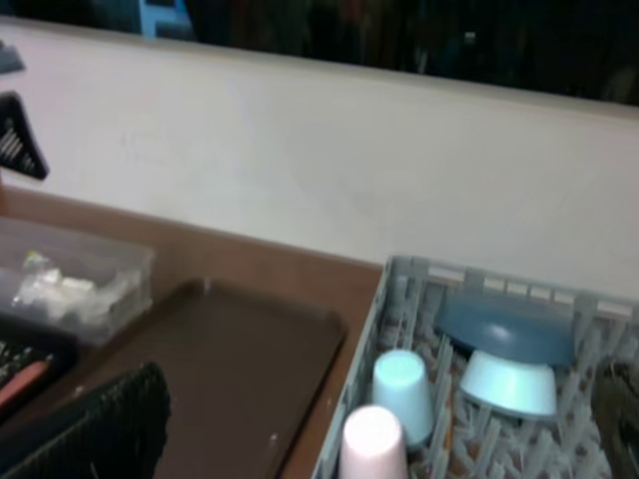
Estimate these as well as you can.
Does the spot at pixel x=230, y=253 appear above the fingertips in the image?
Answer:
Yes.
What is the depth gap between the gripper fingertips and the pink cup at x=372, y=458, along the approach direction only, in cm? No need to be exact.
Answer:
Along where the gripper points, the separation between its tips and the pink cup at x=372, y=458 is 20 centimetres.
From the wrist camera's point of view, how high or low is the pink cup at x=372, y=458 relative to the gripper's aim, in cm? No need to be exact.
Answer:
In the end effector frame, the vertical misalignment between the approach axis and the pink cup at x=372, y=458 is 27 centimetres down.
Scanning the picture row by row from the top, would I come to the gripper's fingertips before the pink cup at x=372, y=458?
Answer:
Yes.
